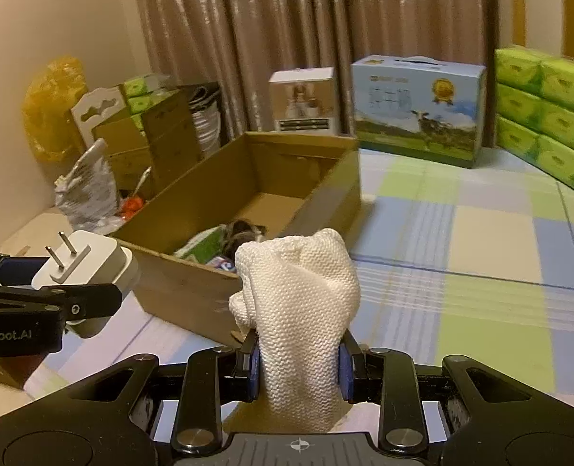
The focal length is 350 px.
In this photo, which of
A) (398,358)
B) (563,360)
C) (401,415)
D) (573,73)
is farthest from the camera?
(573,73)

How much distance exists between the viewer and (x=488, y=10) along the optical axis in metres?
1.123

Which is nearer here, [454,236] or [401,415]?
[401,415]

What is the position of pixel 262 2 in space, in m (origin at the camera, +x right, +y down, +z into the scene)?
(-0.126, -1.124, 1.471)

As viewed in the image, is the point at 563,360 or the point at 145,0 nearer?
the point at 563,360

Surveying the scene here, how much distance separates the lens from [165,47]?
5.967 feet

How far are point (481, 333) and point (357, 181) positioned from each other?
0.309 m

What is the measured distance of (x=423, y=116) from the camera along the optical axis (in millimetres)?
673

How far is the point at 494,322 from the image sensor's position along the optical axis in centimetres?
37.5

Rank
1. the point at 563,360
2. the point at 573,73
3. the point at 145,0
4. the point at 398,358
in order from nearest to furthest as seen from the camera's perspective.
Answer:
1. the point at 398,358
2. the point at 563,360
3. the point at 573,73
4. the point at 145,0

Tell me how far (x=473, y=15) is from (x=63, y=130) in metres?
1.860

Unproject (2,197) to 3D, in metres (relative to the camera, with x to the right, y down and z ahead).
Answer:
(-1.342, -0.186, 1.278)

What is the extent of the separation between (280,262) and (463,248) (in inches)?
17.68

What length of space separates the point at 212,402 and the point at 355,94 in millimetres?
768

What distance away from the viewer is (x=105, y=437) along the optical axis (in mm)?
51

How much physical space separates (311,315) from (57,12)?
2.018 meters

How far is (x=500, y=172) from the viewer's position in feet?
2.141

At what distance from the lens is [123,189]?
1339 mm

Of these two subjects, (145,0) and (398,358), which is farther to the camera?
(145,0)

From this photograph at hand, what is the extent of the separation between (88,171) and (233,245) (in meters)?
0.946

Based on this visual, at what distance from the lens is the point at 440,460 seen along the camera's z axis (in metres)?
0.047

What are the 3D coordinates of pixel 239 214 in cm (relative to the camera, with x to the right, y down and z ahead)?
(-8.7, -3.3, 64.9)

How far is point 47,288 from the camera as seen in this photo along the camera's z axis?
0.470ft
